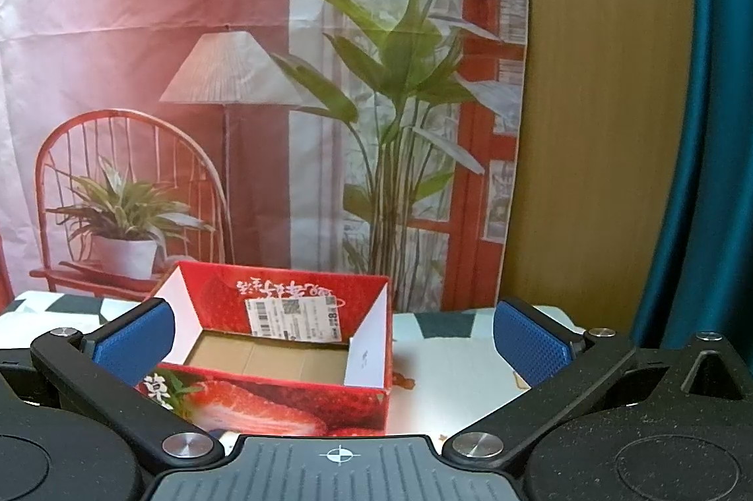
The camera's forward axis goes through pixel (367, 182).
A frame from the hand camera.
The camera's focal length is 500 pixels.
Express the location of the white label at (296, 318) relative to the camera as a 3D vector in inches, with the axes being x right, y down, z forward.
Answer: (-2.2, 7.4, 26.7)
